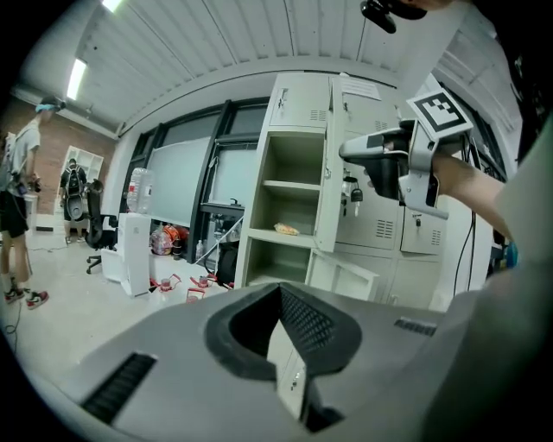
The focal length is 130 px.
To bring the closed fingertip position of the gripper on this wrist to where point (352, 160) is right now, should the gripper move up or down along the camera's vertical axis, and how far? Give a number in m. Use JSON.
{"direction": "up", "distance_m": 0.148}

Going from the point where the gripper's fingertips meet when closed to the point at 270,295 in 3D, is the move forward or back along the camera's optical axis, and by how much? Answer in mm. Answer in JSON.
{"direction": "back", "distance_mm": 18}

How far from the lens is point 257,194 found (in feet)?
1.65

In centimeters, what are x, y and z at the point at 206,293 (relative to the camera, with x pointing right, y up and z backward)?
(-46.5, -50.6, -73.8)

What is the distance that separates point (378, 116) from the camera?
410 mm

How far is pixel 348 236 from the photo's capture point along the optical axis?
41.6 centimetres

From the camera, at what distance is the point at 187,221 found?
1.49 meters

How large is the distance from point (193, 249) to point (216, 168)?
0.99 metres

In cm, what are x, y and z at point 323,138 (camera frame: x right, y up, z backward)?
(19.7, 33.6, -47.6)

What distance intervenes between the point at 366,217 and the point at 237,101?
211.9 centimetres

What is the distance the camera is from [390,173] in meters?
0.15

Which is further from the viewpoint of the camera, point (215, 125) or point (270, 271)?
point (215, 125)

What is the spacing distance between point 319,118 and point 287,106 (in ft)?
0.54

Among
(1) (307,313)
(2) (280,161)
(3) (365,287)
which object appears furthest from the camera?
(2) (280,161)

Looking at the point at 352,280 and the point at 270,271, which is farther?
the point at 270,271

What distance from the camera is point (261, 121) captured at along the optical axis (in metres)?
1.44

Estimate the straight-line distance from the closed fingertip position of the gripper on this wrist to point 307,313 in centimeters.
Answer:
4.1

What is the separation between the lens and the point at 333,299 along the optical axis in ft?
0.25

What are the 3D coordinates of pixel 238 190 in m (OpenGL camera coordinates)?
(-0.415, 0.307, -1.359)

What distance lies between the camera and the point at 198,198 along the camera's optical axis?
1.32m

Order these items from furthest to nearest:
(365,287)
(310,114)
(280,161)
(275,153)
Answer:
(280,161) → (275,153) → (310,114) → (365,287)

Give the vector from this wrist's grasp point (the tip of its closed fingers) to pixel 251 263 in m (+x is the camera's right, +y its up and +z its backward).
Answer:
(-0.120, -0.146, -0.440)

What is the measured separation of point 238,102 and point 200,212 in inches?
63.63

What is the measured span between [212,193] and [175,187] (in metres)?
0.73

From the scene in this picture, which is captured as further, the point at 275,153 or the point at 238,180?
the point at 238,180

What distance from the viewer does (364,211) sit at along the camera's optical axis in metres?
0.41

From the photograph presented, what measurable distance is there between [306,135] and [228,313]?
60.5 centimetres
